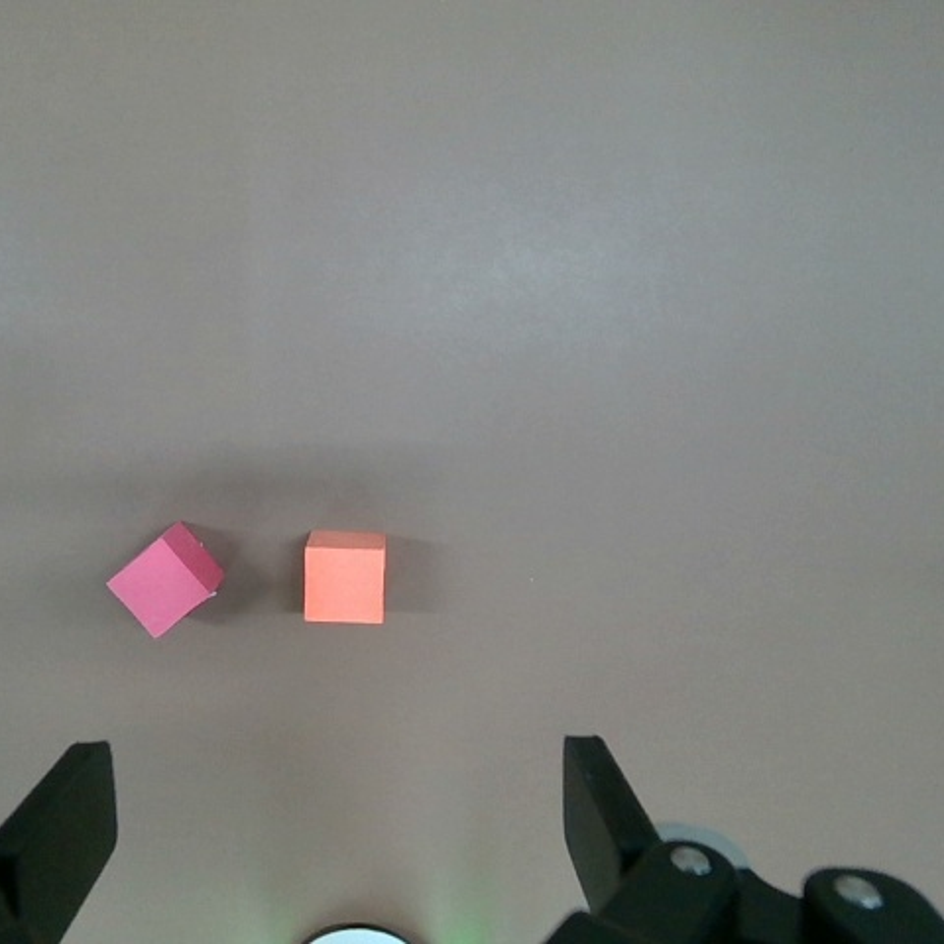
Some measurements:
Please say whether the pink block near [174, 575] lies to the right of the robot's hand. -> nope
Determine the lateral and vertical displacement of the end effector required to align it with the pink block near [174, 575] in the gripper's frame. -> 15.1 cm left, then 6.6 cm down
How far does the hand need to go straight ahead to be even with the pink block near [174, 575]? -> about 41.8 cm
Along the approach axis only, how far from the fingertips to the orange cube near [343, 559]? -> about 42.0 cm
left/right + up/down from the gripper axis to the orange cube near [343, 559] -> 2.1 cm left, then 5.4 cm down
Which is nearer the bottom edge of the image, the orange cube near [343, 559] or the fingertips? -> the fingertips
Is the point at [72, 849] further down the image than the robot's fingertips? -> yep
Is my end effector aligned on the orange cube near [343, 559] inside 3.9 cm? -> nope
